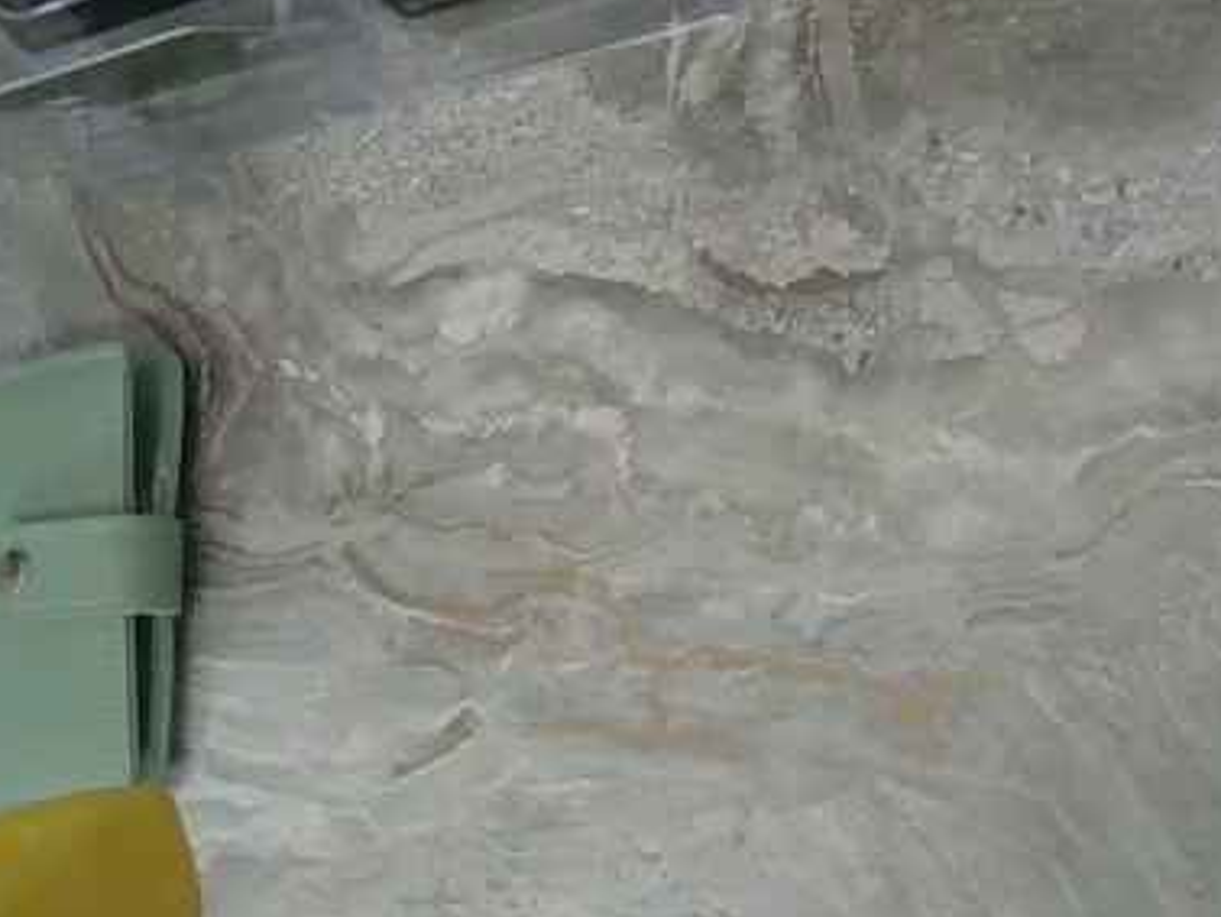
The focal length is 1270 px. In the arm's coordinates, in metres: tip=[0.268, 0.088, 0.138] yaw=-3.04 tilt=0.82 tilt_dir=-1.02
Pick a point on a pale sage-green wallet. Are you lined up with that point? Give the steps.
Pale sage-green wallet: pixel (53, 458)
Where the gripper would land if lowered straight down: (1144, 771)
Offset right in the image ~ -0.239 m
Offset up in the image ~ 0.072 m
Image right, in the arm's axes = (cos(yaw), sin(yaw)) = (cos(-3.04), sin(-3.04)) = (-0.995, -0.101)
Image up, in the arm's axes = (-sin(yaw), cos(yaw)) = (0.101, -0.995)
Move = offset right * image right + offset up * image up = -0.239 * (-0.995, -0.101) + 0.072 * (0.101, -0.995) = (0.245, -0.048) m
Goal = tip + move = (0.268, 0.088) + (0.245, -0.048) = (0.513, 0.040) m
Distance to move = sqrt(0.245**2 + (-0.048)**2) = 0.250 m
Lined up (within 0.02 m)? 0.250 >= 0.02, so no
